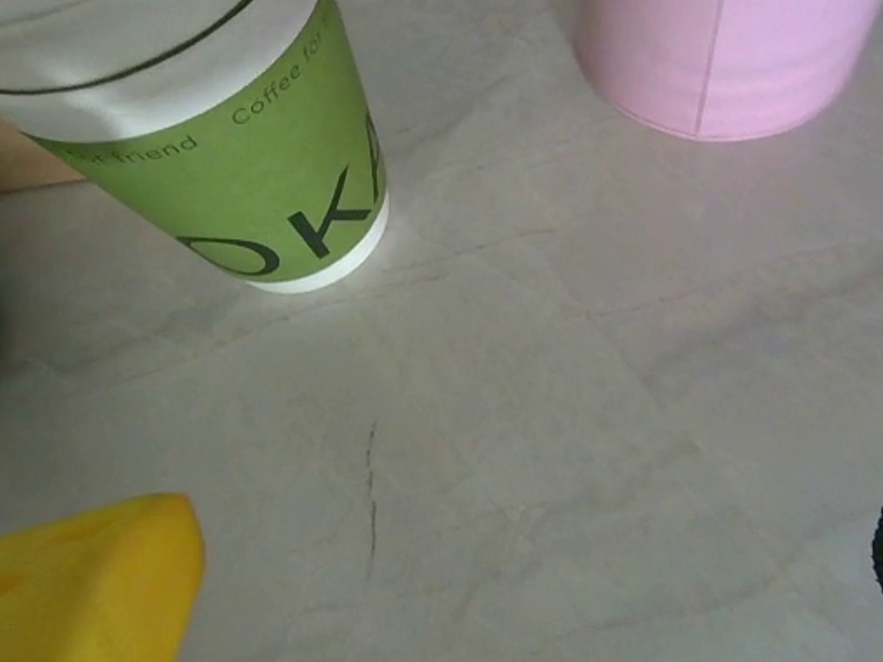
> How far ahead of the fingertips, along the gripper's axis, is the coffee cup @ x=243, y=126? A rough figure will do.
roughly 79 millimetres
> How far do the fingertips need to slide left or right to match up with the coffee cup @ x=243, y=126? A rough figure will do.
64 millimetres left
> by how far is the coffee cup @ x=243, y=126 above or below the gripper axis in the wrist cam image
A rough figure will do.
35 millimetres up
